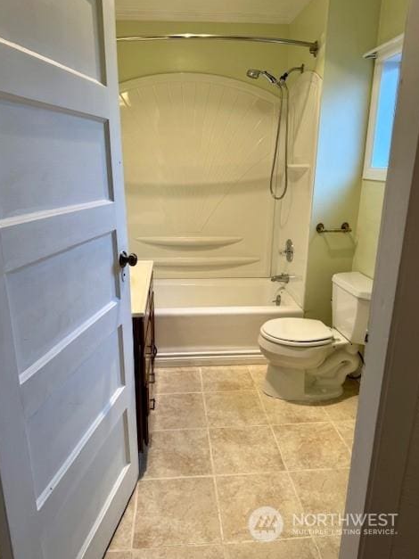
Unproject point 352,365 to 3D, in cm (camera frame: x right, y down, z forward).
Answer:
(91, 54, 254)

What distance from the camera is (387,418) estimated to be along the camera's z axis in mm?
893

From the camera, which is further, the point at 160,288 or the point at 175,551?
the point at 160,288

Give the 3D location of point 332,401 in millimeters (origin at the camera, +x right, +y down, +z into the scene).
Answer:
(763, 760, 2490)

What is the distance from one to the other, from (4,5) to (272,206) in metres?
2.87

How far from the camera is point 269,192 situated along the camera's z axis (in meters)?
3.49

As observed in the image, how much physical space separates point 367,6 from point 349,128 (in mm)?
658

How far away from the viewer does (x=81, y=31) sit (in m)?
1.11

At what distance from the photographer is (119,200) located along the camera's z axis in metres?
1.43

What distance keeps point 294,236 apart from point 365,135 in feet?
2.81

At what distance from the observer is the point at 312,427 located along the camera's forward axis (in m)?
2.23

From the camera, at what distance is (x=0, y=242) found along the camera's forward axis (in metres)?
0.80

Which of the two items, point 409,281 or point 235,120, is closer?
point 409,281

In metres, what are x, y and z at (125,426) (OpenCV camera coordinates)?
(-0.34, 0.59, 1.61)

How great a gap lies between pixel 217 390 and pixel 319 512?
1015 mm

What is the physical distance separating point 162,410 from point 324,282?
1.37 metres

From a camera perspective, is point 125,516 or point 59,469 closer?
point 59,469

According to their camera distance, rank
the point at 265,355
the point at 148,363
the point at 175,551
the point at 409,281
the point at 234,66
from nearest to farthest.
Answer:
the point at 409,281
the point at 175,551
the point at 148,363
the point at 265,355
the point at 234,66

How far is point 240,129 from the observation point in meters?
3.34

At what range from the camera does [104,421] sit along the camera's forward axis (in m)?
1.37

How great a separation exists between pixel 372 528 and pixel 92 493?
87 centimetres

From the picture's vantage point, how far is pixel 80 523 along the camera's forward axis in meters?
1.25

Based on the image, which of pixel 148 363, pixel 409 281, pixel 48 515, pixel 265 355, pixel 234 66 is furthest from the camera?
pixel 234 66
